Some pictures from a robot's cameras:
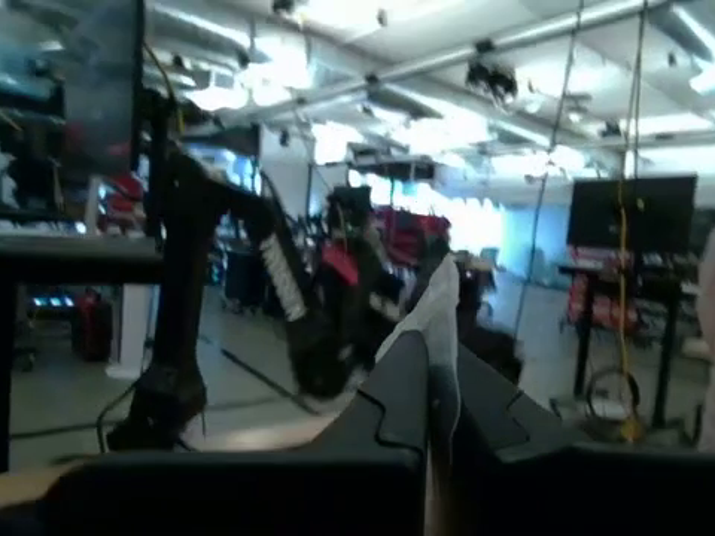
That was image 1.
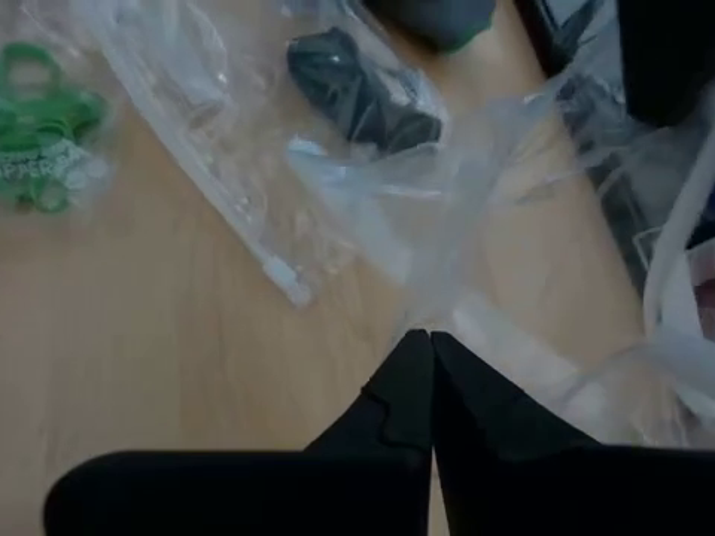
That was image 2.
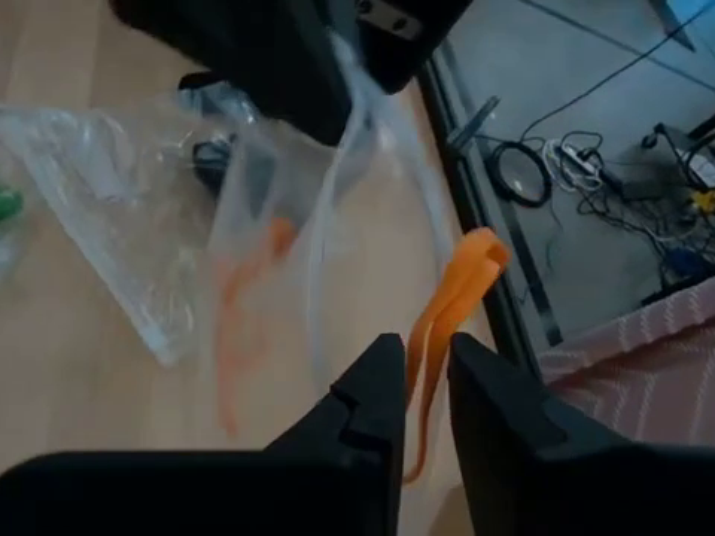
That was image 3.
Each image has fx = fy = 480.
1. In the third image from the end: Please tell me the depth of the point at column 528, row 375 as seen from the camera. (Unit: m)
3.57
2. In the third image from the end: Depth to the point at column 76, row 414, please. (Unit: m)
2.68
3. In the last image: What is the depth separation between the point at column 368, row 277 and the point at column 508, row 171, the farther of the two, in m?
1.42
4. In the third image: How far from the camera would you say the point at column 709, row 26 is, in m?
4.05
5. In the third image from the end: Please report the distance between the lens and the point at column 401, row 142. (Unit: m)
5.62
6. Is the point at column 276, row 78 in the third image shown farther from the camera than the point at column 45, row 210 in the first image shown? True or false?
false
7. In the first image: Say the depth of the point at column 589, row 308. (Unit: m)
2.93
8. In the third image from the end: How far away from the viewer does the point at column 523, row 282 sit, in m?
5.33
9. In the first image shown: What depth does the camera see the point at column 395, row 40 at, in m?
4.44
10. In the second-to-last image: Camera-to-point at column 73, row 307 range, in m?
0.18
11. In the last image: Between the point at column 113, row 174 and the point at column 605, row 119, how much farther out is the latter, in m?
2.12
